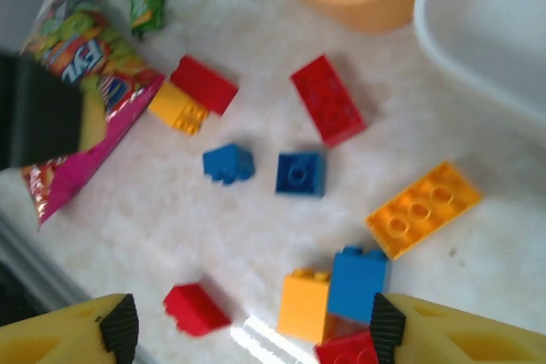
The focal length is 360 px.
- Which side of centre, right or left, is the only one the blue lego at [359, 274] is present in?
= right
- Which of the long yellow lego at [443, 195] or the blue lego at [359, 274] leaves more empty space between itself and the bottom of the image?
= the long yellow lego
- Going left to right through the image, is the blue lego at [359, 274] the first of the blue lego at [359, 274] and the long yellow lego at [443, 195] you would count?
= yes
- In a y-up frame laid over the photo, is the y component of the offset vector from the orange-yellow lego at [305, 318] toward the long yellow lego at [443, 195] positive or negative?
= positive
- If we keep only the pixel columns to the left of the long yellow lego at [443, 195]'s center, is the orange-yellow lego at [305, 318]'s center kept?
= yes
